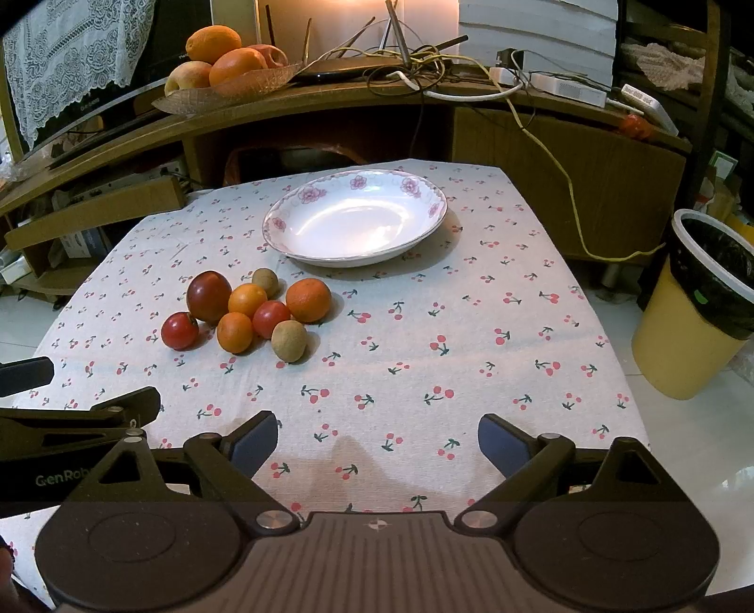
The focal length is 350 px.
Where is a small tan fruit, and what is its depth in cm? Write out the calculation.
Position in the image: (289, 335)
Endpoints: (289, 320), (289, 362)
Apparent span = 362 - 320 = 42 px
Actual span: about 3.0 cm
Depth = focal length * actual span / apparent span = 350 * 3.0 / 42 = 25.0 cm
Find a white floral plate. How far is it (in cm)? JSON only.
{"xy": [354, 218], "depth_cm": 36.7}
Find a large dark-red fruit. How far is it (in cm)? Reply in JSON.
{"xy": [208, 294], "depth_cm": 26.5}
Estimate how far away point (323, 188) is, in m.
0.387
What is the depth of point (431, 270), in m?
0.307
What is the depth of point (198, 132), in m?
0.414
